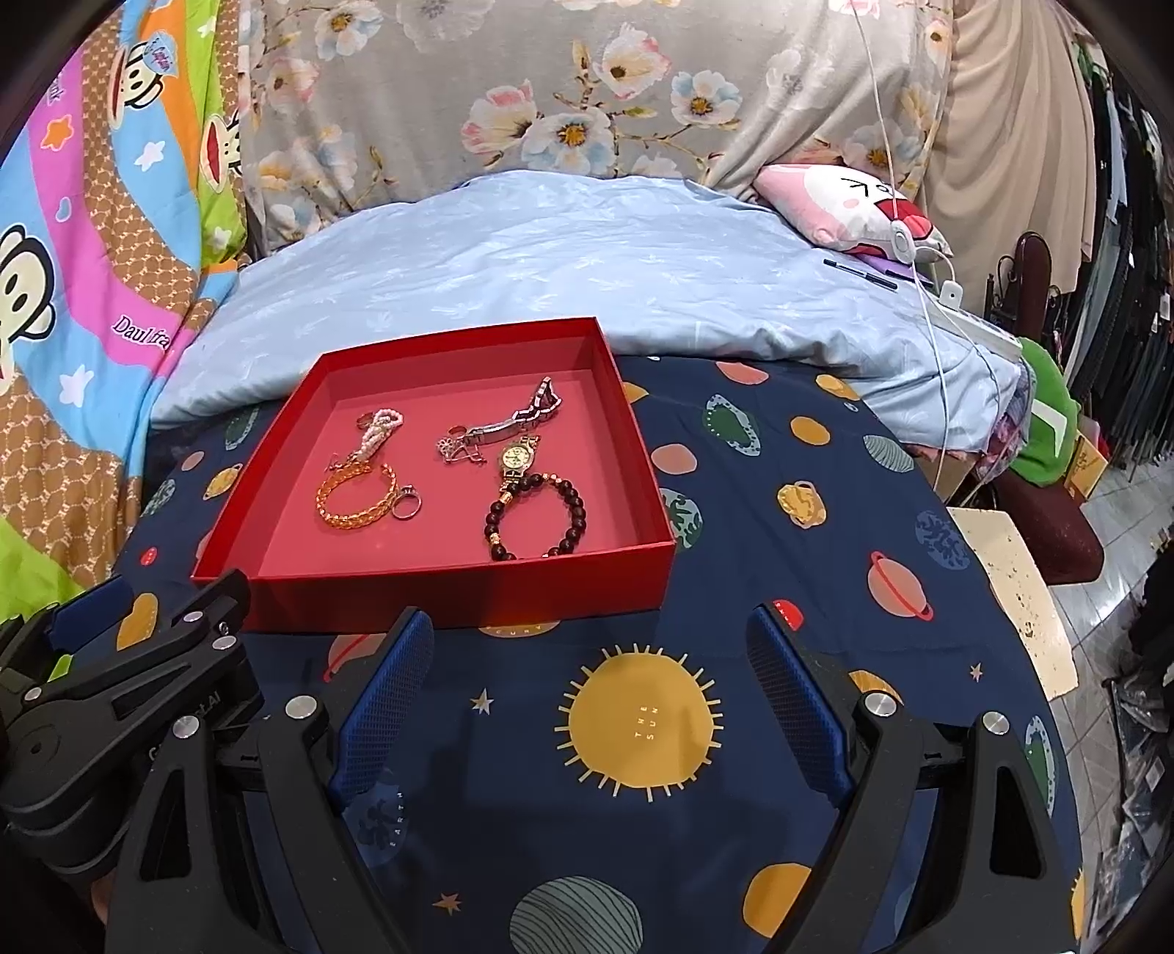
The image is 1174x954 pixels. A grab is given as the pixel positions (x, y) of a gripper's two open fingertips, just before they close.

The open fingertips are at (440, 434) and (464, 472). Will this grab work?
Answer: No

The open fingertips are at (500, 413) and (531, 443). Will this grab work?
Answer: Yes

